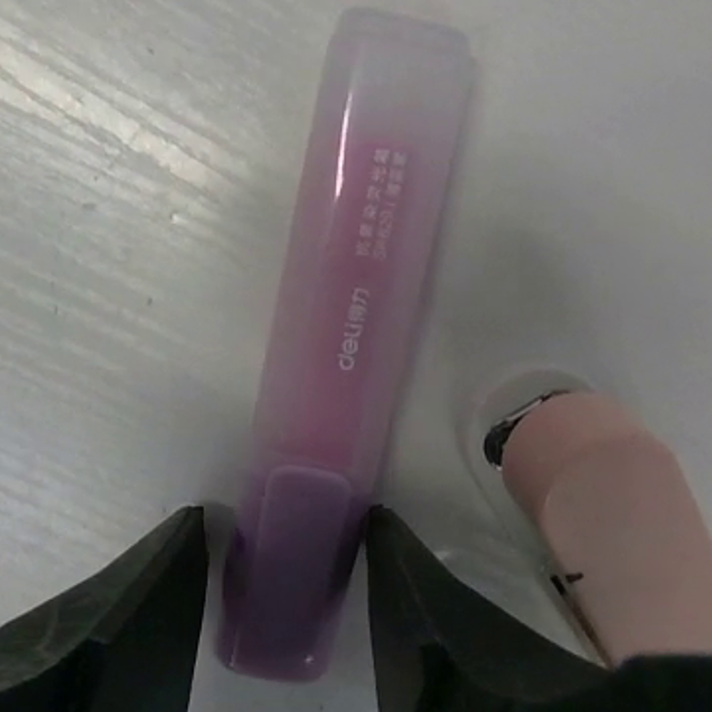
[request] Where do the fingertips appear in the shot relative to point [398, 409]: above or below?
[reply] below
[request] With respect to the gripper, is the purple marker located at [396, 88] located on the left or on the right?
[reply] right
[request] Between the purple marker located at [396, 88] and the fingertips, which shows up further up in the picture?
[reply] the purple marker located at [396, 88]
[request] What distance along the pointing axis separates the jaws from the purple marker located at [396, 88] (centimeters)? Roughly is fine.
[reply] 5
